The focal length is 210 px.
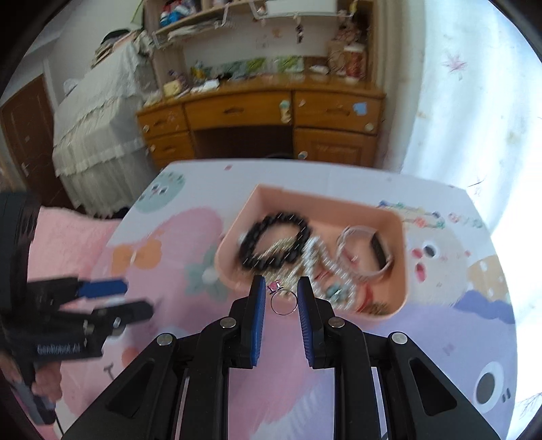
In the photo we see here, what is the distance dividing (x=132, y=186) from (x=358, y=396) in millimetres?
1373

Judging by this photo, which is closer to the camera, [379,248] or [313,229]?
[379,248]

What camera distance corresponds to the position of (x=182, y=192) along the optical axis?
1.092ft

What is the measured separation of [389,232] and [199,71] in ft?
4.621

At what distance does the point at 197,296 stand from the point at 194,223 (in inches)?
4.50

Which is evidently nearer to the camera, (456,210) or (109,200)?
(456,210)

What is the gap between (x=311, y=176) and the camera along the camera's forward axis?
0.331m

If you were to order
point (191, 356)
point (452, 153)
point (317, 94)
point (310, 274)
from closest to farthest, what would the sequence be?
point (191, 356), point (310, 274), point (452, 153), point (317, 94)

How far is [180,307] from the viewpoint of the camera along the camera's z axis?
19.8cm

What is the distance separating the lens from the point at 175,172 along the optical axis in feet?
1.254

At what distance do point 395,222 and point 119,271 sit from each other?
14.39 inches

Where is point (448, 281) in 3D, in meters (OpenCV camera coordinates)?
(0.205, 0.059, 0.189)

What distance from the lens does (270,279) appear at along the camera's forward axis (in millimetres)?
193

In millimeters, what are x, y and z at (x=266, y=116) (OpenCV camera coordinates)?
(-56, -459, 728)

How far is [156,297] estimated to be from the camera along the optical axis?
8.11 inches

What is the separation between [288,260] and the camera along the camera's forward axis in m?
0.198

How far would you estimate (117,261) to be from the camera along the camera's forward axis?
0.242 meters

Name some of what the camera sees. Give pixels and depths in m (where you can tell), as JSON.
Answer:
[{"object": "pink stone", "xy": [283, 300], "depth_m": 0.159}, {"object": "pink tray", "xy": [400, 243], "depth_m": 0.188}, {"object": "pale watch", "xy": [369, 250], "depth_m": 0.228}, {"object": "black bead bracelet", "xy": [274, 241]}]
